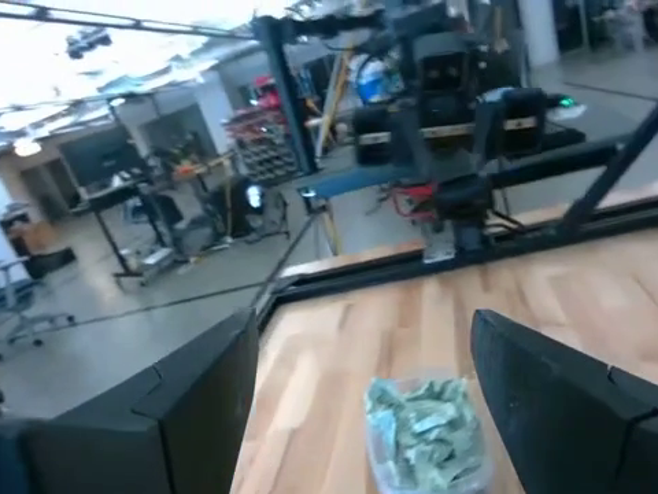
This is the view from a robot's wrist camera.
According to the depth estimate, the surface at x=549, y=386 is eight centimetres from the camera.
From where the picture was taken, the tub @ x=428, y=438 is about thirty-seven centimetres away.
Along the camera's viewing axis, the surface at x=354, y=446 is forty-six centimetres out.
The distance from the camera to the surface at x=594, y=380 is seven centimetres.
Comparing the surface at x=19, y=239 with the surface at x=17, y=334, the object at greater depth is the surface at x=19, y=239.
